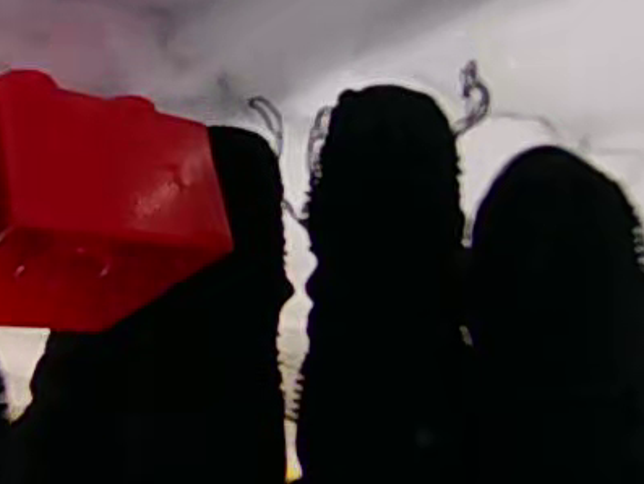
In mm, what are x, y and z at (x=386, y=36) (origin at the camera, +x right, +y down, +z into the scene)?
(9, -32, 138)

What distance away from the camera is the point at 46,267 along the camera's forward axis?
0.102 m

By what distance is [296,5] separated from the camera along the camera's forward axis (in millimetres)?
125

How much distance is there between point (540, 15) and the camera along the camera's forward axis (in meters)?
0.143

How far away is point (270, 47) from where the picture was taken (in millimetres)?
132

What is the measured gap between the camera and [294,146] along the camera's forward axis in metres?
0.162

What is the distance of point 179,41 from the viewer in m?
0.125

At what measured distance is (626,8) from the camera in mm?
148

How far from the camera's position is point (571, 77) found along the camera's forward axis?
16.3 cm

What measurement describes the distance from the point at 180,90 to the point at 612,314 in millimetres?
68

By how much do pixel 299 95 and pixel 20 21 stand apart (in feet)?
0.163

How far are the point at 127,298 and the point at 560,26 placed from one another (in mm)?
82

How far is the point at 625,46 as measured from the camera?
0.158 meters

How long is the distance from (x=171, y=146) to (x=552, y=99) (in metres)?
0.085

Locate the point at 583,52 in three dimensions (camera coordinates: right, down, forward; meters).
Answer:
(0.043, -0.032, 0.157)

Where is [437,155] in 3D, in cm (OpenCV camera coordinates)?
(1.5, -1.2, 12.7)
